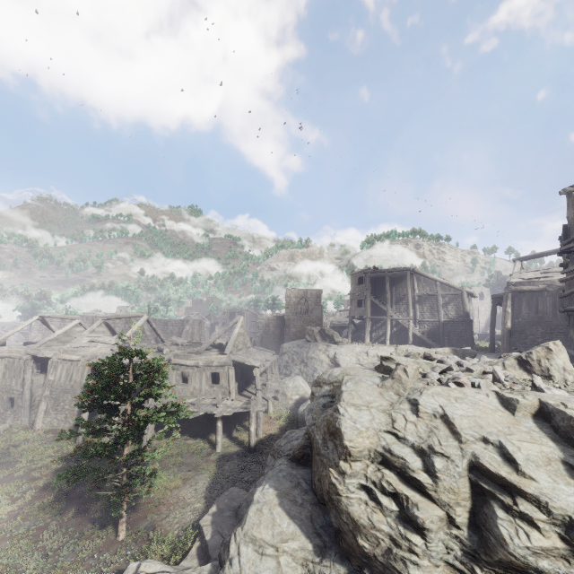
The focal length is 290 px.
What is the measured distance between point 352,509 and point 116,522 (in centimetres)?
1121

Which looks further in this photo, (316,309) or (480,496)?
(316,309)

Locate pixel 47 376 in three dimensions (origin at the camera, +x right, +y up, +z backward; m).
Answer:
(-18.77, -6.98, -22.45)

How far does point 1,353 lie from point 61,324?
743 inches

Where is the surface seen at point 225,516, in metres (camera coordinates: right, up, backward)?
(-2.41, -9.00, -11.27)

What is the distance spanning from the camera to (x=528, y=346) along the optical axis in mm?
20531

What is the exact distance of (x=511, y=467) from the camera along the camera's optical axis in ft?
19.7

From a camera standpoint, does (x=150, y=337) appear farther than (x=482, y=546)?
Yes

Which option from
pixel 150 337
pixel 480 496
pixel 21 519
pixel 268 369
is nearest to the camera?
pixel 480 496

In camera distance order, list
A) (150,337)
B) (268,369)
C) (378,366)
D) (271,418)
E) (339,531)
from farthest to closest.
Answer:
(150,337) → (268,369) → (271,418) → (378,366) → (339,531)

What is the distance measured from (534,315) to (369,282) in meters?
16.0

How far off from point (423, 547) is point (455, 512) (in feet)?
3.21

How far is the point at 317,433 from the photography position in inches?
349

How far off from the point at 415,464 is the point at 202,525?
8.74 meters

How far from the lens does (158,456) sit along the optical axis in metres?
12.0

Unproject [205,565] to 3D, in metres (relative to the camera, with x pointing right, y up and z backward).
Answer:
(-2.39, -8.20, -8.45)

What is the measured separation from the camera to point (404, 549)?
6133mm

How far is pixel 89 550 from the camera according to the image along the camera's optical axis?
10695 millimetres

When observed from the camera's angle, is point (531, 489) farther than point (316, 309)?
No

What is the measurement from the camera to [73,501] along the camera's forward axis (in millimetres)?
13523

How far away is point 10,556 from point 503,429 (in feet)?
55.1

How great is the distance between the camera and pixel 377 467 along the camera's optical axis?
7.18 metres

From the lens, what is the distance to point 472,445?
6535 mm
